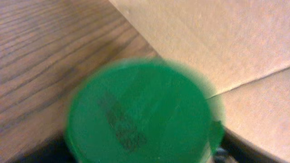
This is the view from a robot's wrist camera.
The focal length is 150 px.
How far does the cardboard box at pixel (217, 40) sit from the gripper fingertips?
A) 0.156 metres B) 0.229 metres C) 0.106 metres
C) 0.106 metres

